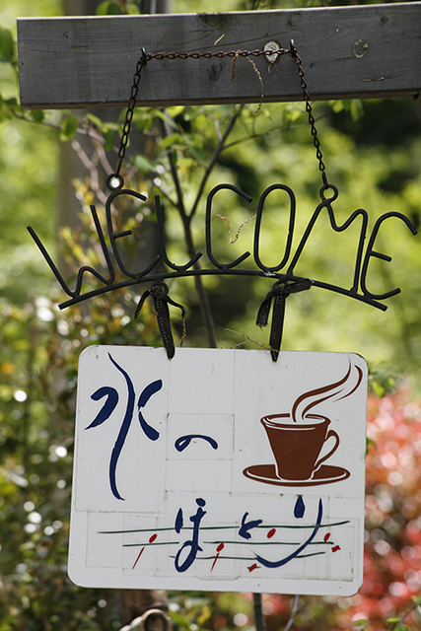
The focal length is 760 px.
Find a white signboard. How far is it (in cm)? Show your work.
Pixel: (220, 470)
Edge pixels: (75, 467), (362, 473)
Apparent size = √((362 − 75)² + (473 − 467)²) = 287 px
Real size ≈ 30.0 cm
Distance = focal length × real size / apparent size = 760 × 30.0 / 287 = 79.4 cm
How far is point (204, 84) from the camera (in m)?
0.868
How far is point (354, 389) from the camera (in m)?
0.808
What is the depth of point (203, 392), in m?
0.805
